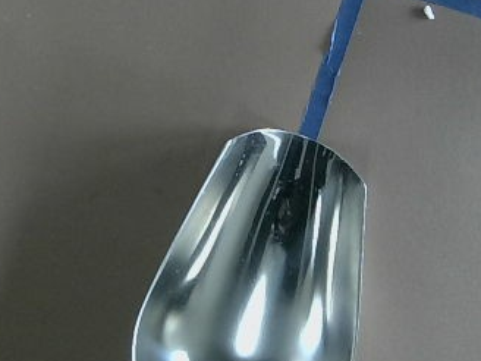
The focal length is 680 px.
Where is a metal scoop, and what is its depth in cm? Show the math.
Location: (245, 336)
Opposite edges: (152, 284), (358, 302)
Size in the image = √((358 - 152)² + (302 - 284)²) = 207 px
Real size ≈ 9.7 cm
Distance = focal length × real size / size in the image = 680 × 9.7 / 207 = 31.9 cm
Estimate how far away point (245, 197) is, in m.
0.322
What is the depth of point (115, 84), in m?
0.343
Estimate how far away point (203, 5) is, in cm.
34.4
